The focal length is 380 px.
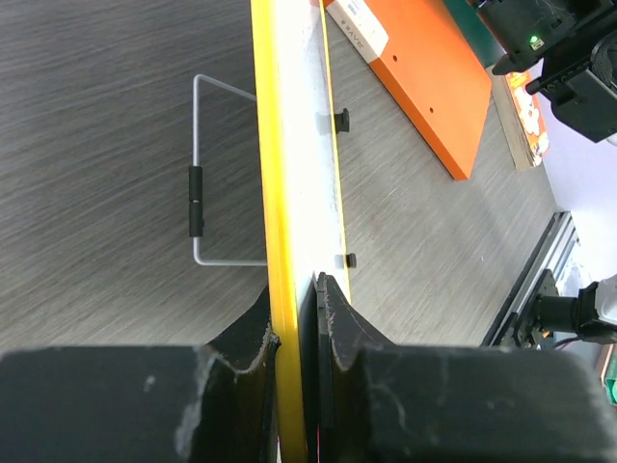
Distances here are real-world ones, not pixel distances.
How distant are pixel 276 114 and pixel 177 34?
0.272 meters

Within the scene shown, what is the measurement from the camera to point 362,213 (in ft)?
1.416

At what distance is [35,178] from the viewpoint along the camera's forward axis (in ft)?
0.800

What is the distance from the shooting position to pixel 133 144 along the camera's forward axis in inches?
11.18

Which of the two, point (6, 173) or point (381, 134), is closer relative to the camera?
point (6, 173)

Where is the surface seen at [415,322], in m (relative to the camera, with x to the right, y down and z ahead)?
(0.133, 0.112, 0.474)

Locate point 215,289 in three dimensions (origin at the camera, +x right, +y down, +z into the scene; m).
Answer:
(-0.078, 0.047, 0.314)

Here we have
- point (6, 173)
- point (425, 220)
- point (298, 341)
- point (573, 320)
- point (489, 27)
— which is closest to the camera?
point (298, 341)

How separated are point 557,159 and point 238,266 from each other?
78.1 centimetres

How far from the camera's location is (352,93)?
0.441 m

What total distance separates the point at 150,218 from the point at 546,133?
77.9 cm

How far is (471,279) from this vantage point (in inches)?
22.47

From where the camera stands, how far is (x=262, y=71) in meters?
0.102

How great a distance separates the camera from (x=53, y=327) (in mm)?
243

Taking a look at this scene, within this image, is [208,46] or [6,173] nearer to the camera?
[6,173]

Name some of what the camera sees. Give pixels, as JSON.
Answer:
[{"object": "wire stand", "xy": [198, 183]}]

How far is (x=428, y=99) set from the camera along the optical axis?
0.506 m

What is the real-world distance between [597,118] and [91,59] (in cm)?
36.8
